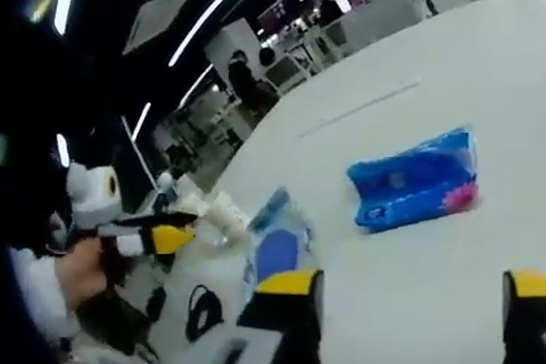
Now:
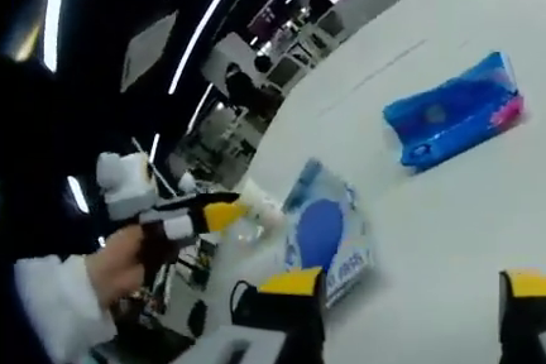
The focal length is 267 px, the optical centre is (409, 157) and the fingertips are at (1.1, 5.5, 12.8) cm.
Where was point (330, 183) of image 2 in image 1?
[293, 217]
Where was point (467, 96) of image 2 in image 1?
[429, 168]
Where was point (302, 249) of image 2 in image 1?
[259, 272]
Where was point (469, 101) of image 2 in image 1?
[430, 174]
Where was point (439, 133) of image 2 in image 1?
[396, 199]
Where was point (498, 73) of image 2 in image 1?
[462, 153]
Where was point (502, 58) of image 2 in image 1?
[468, 140]
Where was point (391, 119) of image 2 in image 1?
[354, 177]
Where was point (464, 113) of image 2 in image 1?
[423, 184]
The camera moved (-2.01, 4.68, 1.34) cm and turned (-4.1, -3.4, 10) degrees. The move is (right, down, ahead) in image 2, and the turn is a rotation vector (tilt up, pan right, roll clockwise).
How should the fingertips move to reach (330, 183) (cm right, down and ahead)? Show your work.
Match in image 1: (293, 217)
Lens distortion: too large to triangulate
Depth by eye ≈ 31.9 cm
Right of the camera ≈ -9.8 cm
Down from the camera ≈ 3.3 cm
From the fingertips = (right, down, depth) - fingertips = (-9.8, 3.3, 31.9) - (1.1, 5.5, 12.8) = (-10.9, -2.2, 19.1) cm
Between the fingers? no
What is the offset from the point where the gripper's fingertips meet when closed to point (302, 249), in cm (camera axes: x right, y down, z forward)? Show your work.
Match in image 1: (259, 272)
Lens distortion: too large to triangulate
Depth by eye ≈ 28.5 cm
Right of the camera ≈ -12.7 cm
Down from the camera ≈ 11.0 cm
From the fingertips = (right, down, depth) - fingertips = (-12.7, 11.0, 28.5) - (1.1, 5.5, 12.8) = (-13.8, 5.5, 15.7) cm
Between the fingers? no
